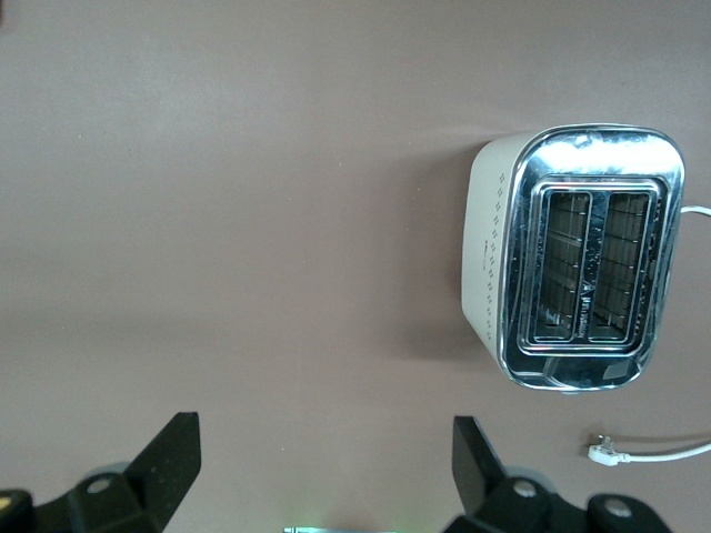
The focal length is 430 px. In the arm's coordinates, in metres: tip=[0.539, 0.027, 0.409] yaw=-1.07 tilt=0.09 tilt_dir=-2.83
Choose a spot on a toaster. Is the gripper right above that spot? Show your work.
Toaster: pixel (573, 205)
Where the gripper would land: (352, 249)
Error right in the image ~ 0.210 m
Error up in the image ~ 0.065 m
Image right, in the arm's axes = (cos(yaw), sin(yaw)) = (cos(-1.07), sin(-1.07)) = (0.480, -0.877)
Image up, in the arm's axes = (-sin(yaw), cos(yaw)) = (0.877, 0.480)
Move = error right * image right + error up * image up = 0.210 * (0.480, -0.877) + 0.065 * (0.877, 0.480) = (0.158, -0.153) m
New position = tip + move = (0.539, 0.027) + (0.158, -0.153) = (0.697, -0.126) m
Distance to move = sqrt(0.158**2 + (-0.153)**2) = 0.220 m
Lined up (within 0.02 m)? 0.220 >= 0.02, so no
